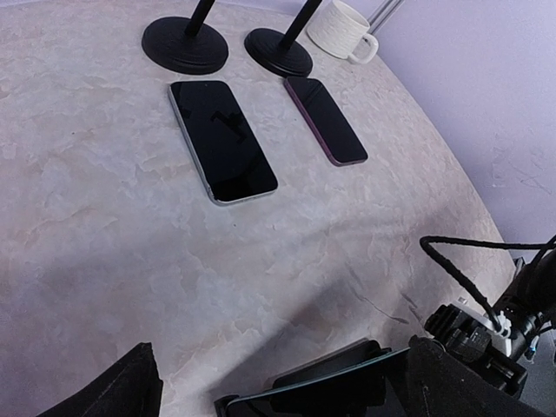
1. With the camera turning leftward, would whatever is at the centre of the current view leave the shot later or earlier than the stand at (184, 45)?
earlier
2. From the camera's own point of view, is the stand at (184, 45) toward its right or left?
left
